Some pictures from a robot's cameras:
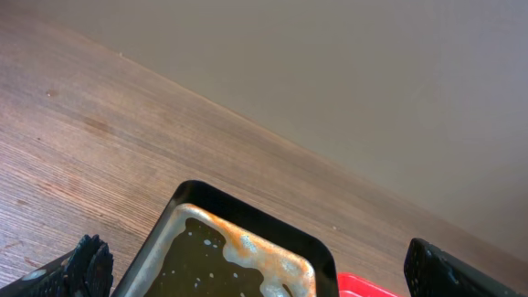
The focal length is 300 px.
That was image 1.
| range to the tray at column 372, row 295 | 0.361m |
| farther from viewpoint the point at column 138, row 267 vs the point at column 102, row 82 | the point at column 102, row 82 |
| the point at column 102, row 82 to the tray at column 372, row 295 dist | 0.492m |
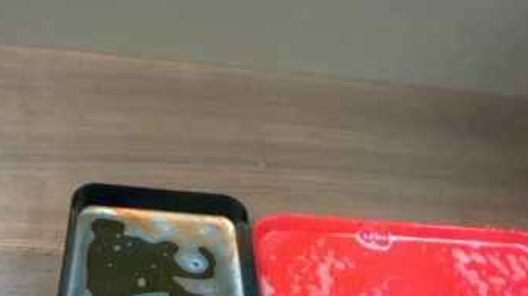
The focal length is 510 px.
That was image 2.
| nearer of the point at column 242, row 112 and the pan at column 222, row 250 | the pan at column 222, row 250 |
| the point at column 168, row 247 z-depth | 0.516m |
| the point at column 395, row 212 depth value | 0.668m |
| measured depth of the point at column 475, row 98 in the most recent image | 0.949m |
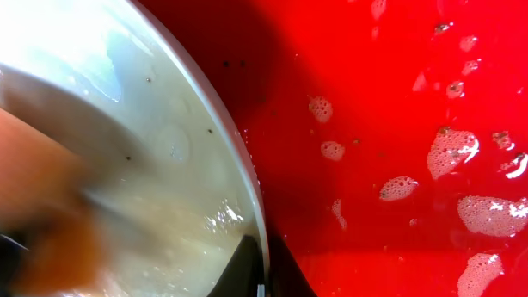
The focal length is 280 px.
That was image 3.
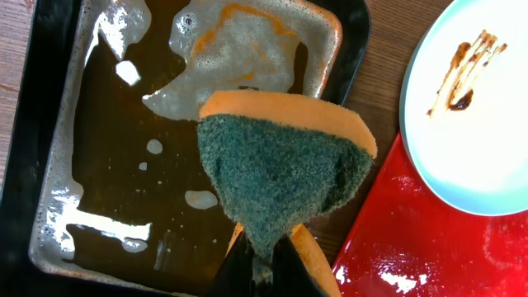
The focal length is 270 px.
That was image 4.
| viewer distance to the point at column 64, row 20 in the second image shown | 0.716m |
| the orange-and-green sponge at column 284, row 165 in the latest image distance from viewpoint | 0.076m |
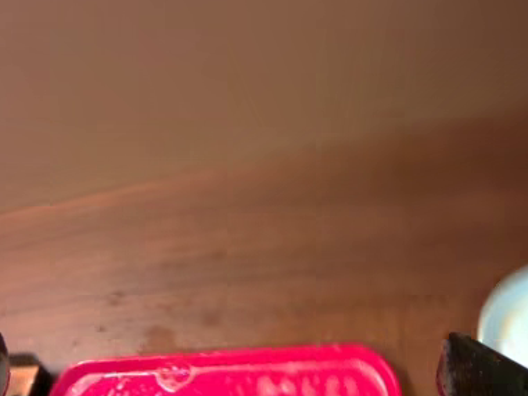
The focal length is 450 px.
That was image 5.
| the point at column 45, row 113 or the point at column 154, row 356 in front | the point at column 154, row 356 |
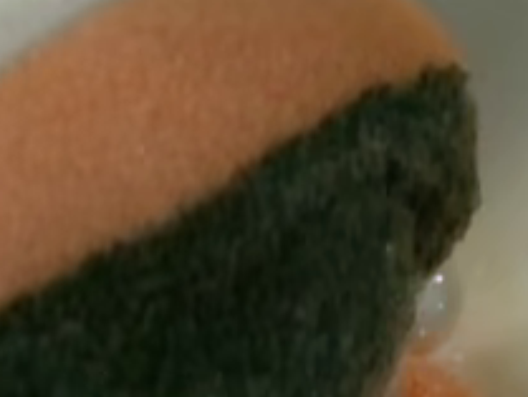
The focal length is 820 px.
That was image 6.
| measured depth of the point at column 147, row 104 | 0.091m |
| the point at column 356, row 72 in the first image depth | 0.567m |
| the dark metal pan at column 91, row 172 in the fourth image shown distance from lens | 0.198m |
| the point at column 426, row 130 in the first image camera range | 0.613m |
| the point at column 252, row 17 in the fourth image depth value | 0.189m |
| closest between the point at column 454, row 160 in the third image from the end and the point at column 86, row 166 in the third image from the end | the point at column 86, row 166 in the third image from the end |
